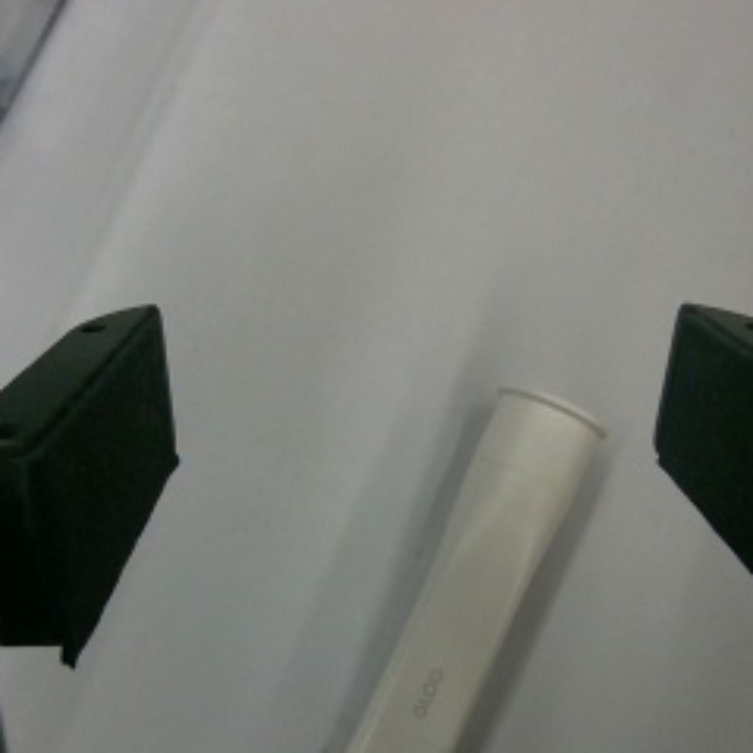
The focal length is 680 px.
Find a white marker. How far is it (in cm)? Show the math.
Location: (481, 591)
Edges: (431, 566), (523, 605)
Apparent size = sqrt((523 - 431)^2 + (605 - 566)^2) = 100 px
Real size ≈ 2.1 cm
Distance = focal length * real size / apparent size = 680 * 2.1 / 100 = 14.3 cm
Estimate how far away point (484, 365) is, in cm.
17.4
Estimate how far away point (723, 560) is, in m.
0.158
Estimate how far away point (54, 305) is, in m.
0.188
